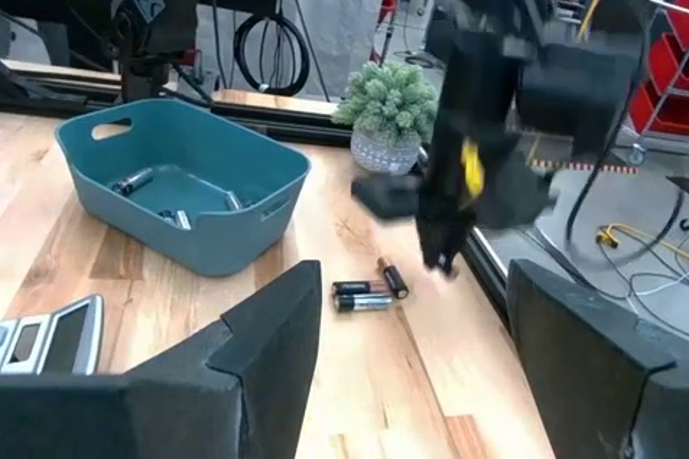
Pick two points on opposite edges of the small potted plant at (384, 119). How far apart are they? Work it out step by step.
True size ≈ 14.1 cm
Edge pixels: (363, 166), (409, 65)
Size in the image = sqrt((409 - 363)^2 + (166 - 65)^2) = 111 px
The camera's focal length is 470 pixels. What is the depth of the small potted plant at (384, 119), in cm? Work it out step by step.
Depth = focal length * true size / size in the image = 470 * 14.1 / 111 = 59.7 cm
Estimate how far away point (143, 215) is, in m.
0.384
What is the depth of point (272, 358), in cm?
7.1
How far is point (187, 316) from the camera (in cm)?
36.2
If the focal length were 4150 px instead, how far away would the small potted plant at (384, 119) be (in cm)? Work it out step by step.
Depth = focal length * true size / size in the image = 4150 * 14.1 / 111 = 527.2 cm
